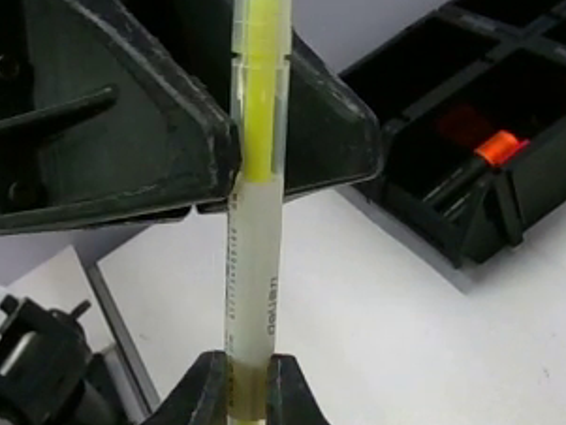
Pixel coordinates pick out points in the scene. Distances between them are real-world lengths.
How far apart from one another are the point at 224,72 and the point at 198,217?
0.610m

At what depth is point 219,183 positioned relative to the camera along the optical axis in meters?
0.126

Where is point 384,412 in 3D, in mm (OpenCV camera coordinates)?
(71, 140, 507)

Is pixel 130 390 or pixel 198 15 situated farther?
pixel 130 390

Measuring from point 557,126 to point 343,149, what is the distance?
17.07 inches

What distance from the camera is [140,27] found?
0.492ft

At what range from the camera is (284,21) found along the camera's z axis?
0.123 meters

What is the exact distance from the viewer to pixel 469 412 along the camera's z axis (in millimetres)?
479

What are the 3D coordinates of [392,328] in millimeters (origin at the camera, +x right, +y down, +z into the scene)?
(83, 89, 561)

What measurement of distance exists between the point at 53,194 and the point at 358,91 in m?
0.574

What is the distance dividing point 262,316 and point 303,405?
27 mm

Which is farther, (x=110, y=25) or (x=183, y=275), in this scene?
(x=183, y=275)

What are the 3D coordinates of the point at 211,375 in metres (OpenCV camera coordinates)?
(-0.012, 0.028, 0.124)

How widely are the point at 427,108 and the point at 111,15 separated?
19.36 inches

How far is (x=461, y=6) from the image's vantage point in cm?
72.7

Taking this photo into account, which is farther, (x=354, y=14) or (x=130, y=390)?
(x=354, y=14)

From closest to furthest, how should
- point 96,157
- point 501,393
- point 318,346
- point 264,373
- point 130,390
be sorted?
point 264,373
point 96,157
point 501,393
point 318,346
point 130,390

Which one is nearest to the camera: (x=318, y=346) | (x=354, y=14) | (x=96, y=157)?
(x=96, y=157)

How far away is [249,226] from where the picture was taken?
5.16 inches

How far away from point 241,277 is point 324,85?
4.5cm

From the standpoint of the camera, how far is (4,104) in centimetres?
17.8

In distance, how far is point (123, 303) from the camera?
0.723 meters

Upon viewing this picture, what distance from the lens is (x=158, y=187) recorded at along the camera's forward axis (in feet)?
0.447
